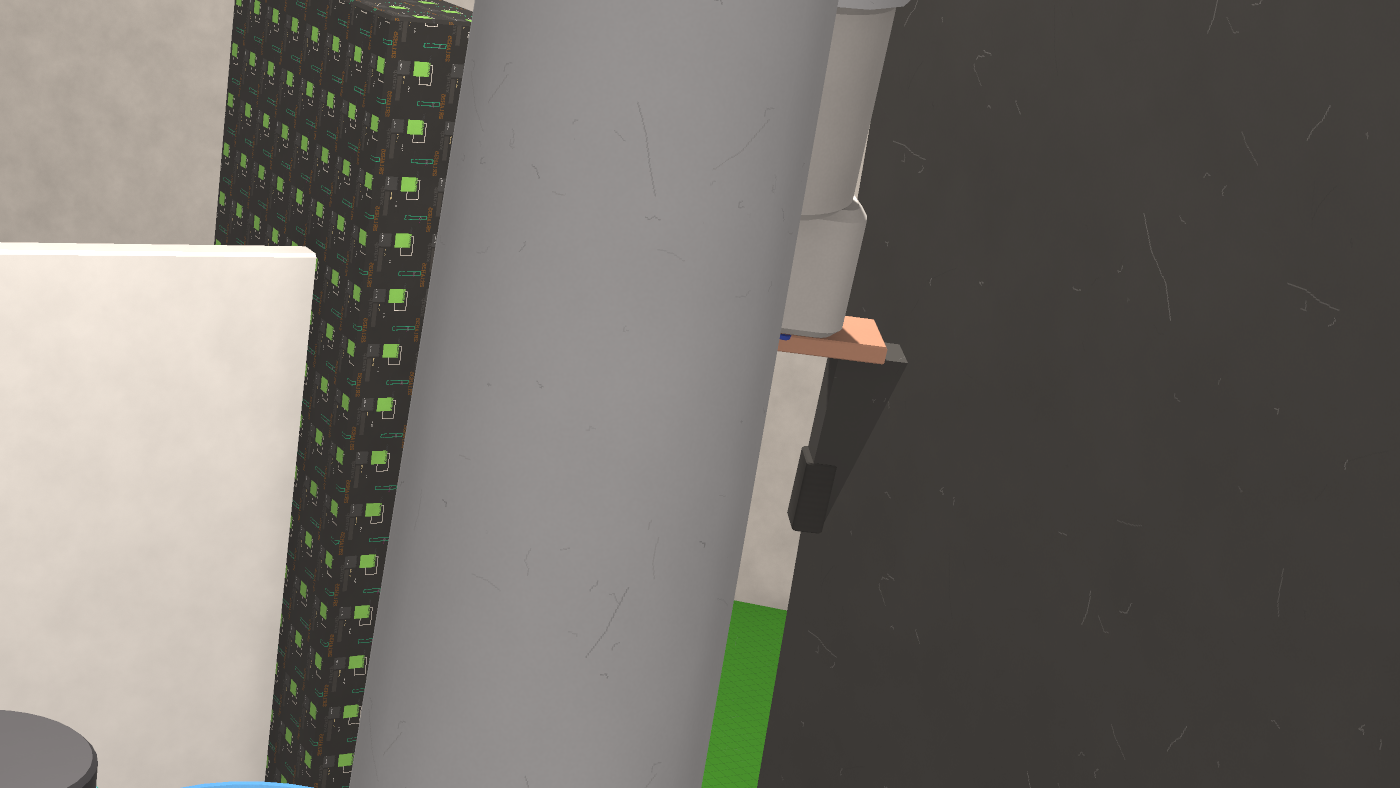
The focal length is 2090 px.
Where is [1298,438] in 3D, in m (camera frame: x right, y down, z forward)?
(0.229, 0.017, 0.802)

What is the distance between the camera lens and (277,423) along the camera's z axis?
2.358 meters

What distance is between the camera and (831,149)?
61.1 centimetres

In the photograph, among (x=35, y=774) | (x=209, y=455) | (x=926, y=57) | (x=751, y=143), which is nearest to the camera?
(x=751, y=143)

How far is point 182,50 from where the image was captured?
3.636 metres

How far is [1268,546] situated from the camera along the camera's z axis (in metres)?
0.816

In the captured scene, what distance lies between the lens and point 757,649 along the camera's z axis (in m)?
3.540

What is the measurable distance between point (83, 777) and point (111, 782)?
171.8 centimetres

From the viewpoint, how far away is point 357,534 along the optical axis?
7.567ft

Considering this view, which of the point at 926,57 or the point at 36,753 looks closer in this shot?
the point at 36,753

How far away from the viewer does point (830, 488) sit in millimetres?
683

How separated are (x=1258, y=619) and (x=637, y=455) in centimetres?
49.9

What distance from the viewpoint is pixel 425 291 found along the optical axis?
2.256 metres

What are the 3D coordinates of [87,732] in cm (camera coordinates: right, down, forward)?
(-68.9, 38.1, 235.5)

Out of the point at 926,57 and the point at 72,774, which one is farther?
the point at 926,57

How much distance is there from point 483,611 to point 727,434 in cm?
5.7

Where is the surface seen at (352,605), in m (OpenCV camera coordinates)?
(-0.387, 0.236, 2.331)

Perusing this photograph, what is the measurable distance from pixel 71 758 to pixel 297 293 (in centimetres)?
158.4

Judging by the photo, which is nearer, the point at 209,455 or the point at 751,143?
the point at 751,143

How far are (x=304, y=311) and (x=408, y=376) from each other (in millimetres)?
153

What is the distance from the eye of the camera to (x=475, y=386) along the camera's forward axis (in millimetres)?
390

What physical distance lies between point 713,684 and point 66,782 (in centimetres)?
42.0

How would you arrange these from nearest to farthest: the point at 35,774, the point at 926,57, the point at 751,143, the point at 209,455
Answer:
the point at 751,143, the point at 35,774, the point at 926,57, the point at 209,455
